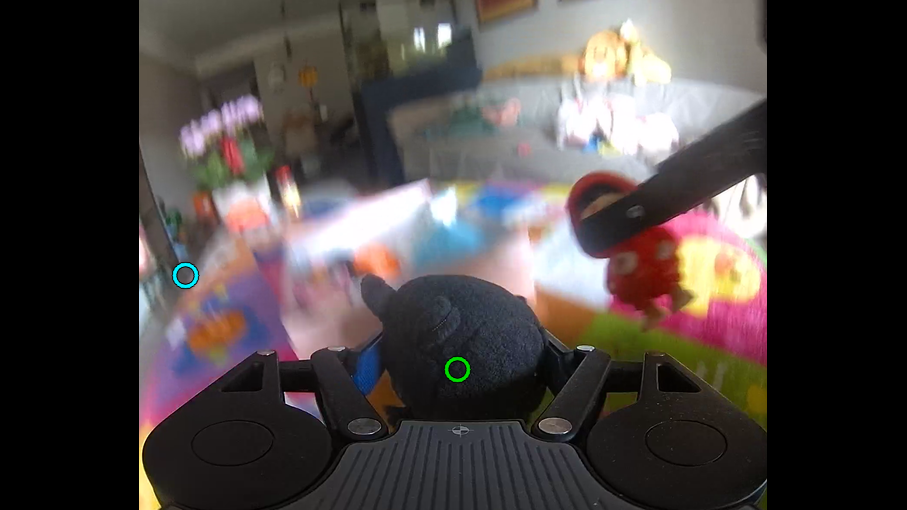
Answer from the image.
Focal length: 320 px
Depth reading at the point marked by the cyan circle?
Around 178.6 cm.
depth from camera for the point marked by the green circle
Around 11.1 cm.
